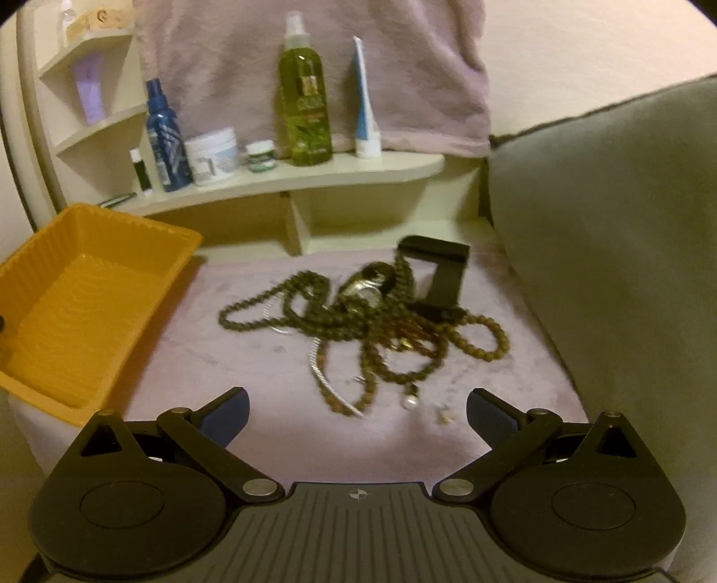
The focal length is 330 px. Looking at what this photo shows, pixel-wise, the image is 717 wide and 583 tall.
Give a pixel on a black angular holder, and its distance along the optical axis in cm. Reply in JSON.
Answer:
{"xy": [441, 274], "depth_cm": 27.0}

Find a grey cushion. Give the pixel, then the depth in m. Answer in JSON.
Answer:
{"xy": [618, 233], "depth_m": 0.163}

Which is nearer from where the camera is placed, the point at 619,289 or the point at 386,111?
the point at 619,289

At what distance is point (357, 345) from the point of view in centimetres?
26.4

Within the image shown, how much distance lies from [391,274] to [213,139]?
25.1 centimetres

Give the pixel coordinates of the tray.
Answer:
[85,310]

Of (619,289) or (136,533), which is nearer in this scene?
(136,533)

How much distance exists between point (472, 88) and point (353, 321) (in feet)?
0.96

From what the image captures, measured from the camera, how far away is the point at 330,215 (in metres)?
0.44

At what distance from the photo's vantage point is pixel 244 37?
278 mm

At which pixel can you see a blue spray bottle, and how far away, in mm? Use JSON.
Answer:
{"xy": [166, 139], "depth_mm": 320}

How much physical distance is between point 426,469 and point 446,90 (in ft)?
1.21

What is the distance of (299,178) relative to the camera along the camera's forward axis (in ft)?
1.04

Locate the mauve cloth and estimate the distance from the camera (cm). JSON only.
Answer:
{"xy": [278, 431], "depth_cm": 20.8}

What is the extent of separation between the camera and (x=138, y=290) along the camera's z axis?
0.32 meters

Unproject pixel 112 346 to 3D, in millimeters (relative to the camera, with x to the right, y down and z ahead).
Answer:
(-239, 42, 261)

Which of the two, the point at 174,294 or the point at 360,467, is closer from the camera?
the point at 360,467

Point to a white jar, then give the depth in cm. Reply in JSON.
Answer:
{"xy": [213, 155], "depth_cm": 32.8}

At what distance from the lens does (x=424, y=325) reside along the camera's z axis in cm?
25.8

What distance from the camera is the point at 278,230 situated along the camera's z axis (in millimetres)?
449

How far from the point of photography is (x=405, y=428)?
20.3 cm

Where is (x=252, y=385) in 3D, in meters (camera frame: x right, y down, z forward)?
(-0.079, 0.062, 0.241)

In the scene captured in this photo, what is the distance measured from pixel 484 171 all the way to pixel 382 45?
0.20 metres
